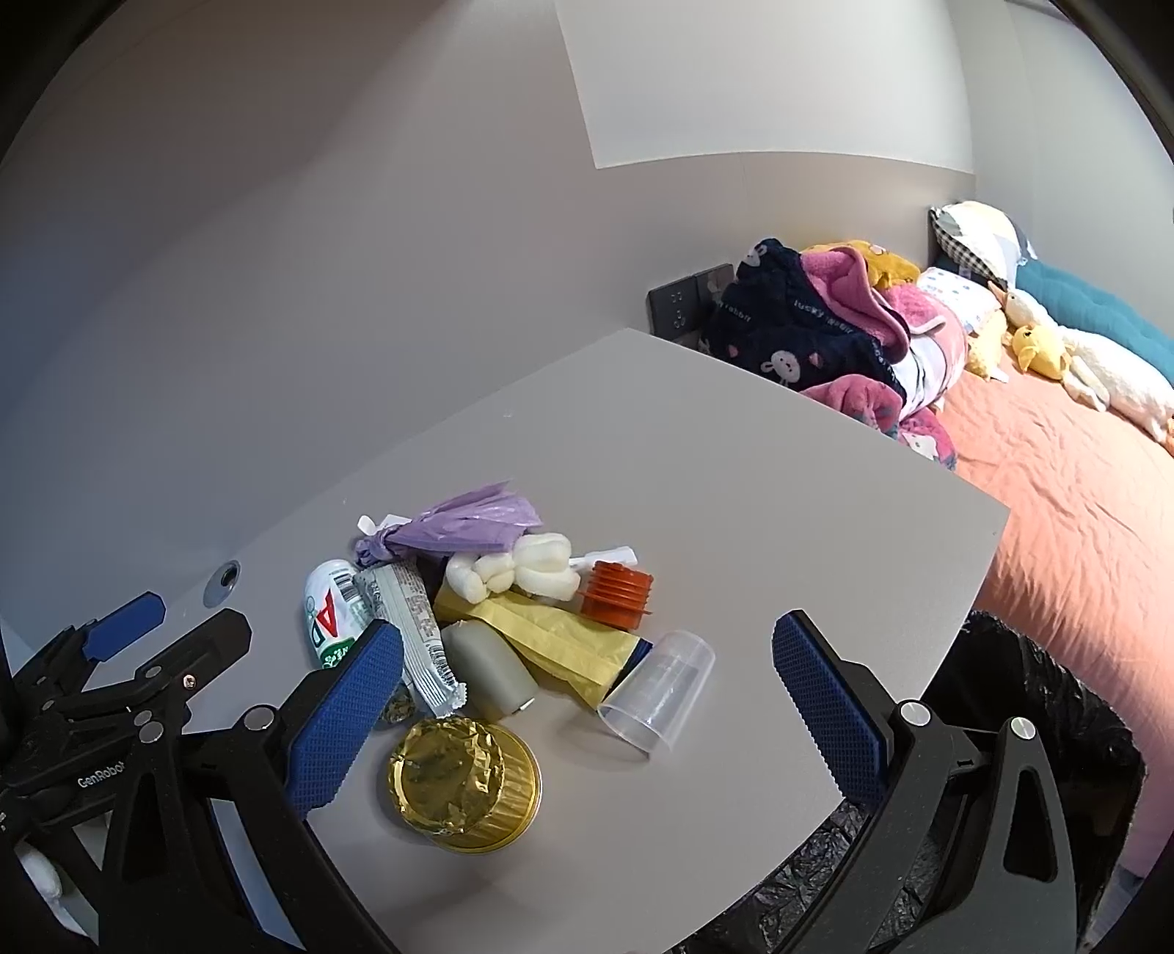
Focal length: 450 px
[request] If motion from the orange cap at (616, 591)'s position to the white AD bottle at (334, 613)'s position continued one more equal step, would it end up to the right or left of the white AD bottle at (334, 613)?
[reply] Left
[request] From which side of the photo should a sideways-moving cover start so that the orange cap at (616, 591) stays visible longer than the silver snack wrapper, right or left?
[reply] Left
